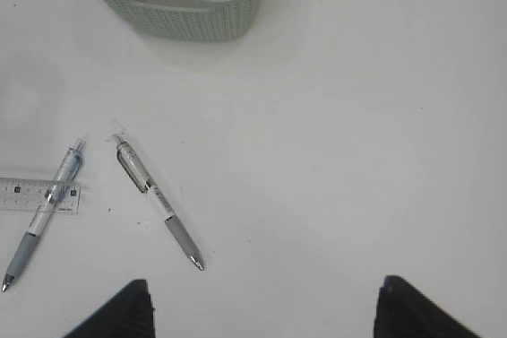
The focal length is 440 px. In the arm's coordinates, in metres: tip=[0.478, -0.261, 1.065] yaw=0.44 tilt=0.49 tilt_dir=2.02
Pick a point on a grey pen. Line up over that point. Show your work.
Grey pen: pixel (126, 156)
Spot straight below the gripper: (258, 244)
Error right in the image ≈ -0.121 m
Error up in the image ≈ 0.081 m
Image right, in the arm's axes = (cos(yaw), sin(yaw)) = (cos(0.44), sin(0.44)) = (0.905, 0.426)
Image up, in the arm's axes = (-sin(yaw), cos(yaw)) = (-0.426, 0.905)
Move = error right * image right + error up * image up = -0.121 * (0.905, 0.426) + 0.081 * (-0.426, 0.905) = (-0.144, 0.022) m
New position = tip + move = (0.478, -0.261) + (-0.144, 0.022) = (0.334, -0.239) m
Length of the move = sqrt((-0.144)^2 + 0.022^2) = 0.146 m
Lined up already (within 0.02 m)? 0.146 >= 0.02, so no
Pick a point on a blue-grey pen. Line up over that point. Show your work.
Blue-grey pen: pixel (71, 165)
Spot straight below the gripper: (258, 244)
Error right in the image ≈ -0.174 m
Error up in the image ≈ 0.074 m
Image right, in the arm's axes = (cos(yaw), sin(yaw)) = (cos(0.44), sin(0.44)) = (0.905, 0.426)
Image up, in the arm's axes = (-sin(yaw), cos(yaw)) = (-0.426, 0.905)
Move = error right * image right + error up * image up = -0.174 * (0.905, 0.426) + 0.074 * (-0.426, 0.905) = (-0.189, -0.007) m
New position = tip + move = (0.478, -0.261) + (-0.189, -0.007) = (0.289, -0.268) m
Length of the move = sqrt((-0.189)^2 + (-0.007)^2) = 0.189 m
Lined up already (within 0.02 m)? 0.189 >= 0.02, so no
